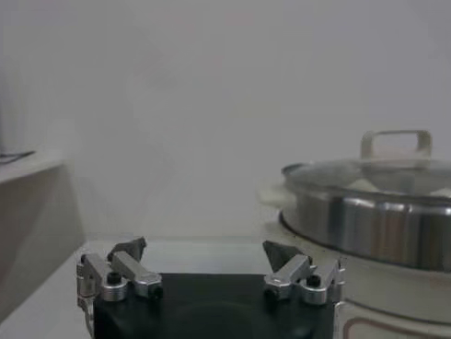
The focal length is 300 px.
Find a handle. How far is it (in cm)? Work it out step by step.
Location: (275, 197)
Opposite edges: (258, 200), (293, 194)
Size in pixels = √((293 - 258)² + (200 - 194)²) = 36 px
Actual size ≈ 4.6 cm
Distance = focal length · actual size / size in pixels = 300 · 4.6 / 36 = 38.3 cm
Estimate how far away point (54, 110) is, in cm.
74.4
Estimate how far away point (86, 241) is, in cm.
74.6
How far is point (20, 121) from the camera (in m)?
0.756
